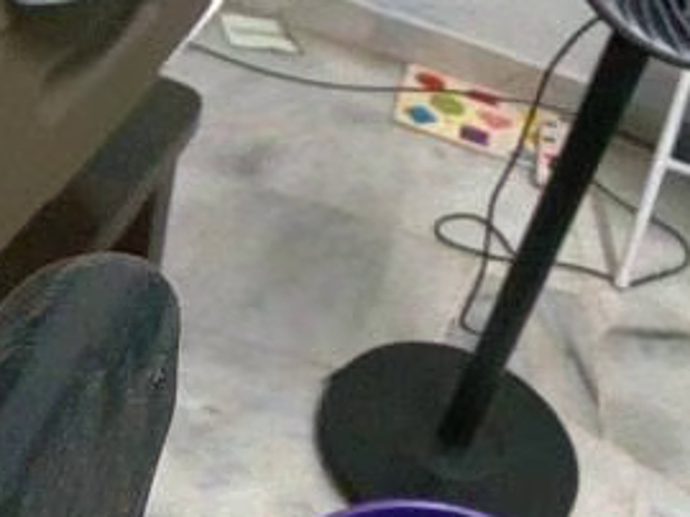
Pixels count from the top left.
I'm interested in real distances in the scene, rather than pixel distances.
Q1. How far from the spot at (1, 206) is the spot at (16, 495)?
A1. 402 millimeters

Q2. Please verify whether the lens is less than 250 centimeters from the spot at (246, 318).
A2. yes

